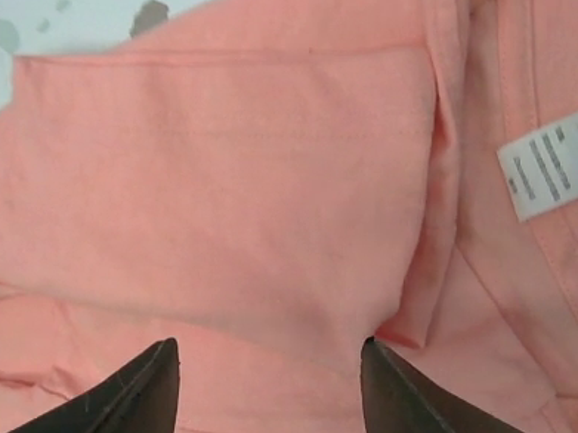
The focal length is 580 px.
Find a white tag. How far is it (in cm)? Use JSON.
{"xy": [572, 157], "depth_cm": 18.4}
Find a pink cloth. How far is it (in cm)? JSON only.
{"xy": [263, 183], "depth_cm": 22.7}
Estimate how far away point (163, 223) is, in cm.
24.3
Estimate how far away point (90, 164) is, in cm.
25.4
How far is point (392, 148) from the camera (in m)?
0.205
